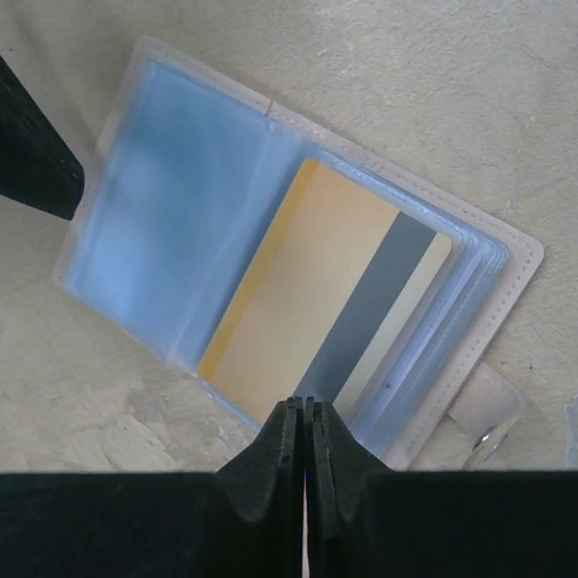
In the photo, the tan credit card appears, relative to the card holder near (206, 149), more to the right.
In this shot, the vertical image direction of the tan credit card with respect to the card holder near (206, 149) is down.
